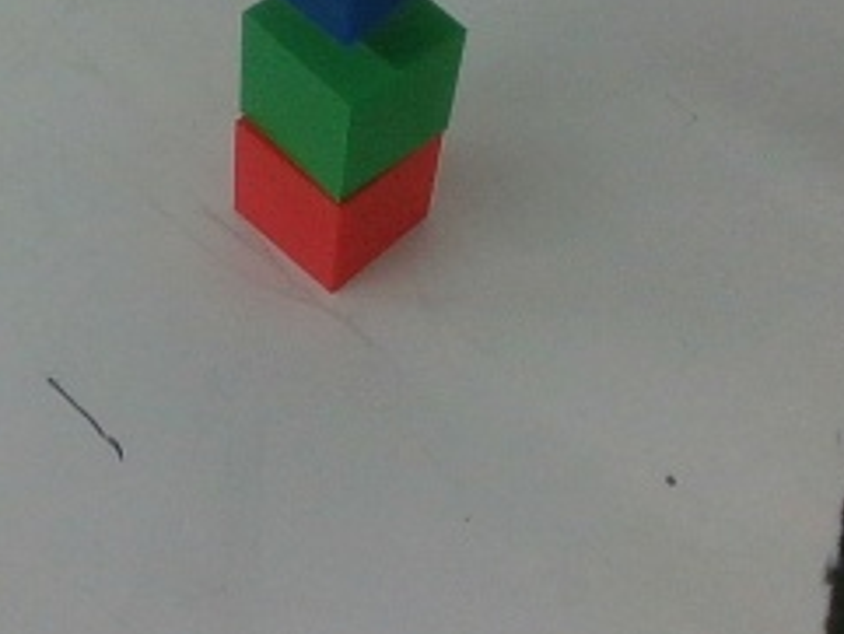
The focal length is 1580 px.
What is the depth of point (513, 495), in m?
0.506
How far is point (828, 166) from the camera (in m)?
0.593
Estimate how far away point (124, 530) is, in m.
0.493
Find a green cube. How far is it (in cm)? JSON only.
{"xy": [351, 103], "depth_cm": 46.2}
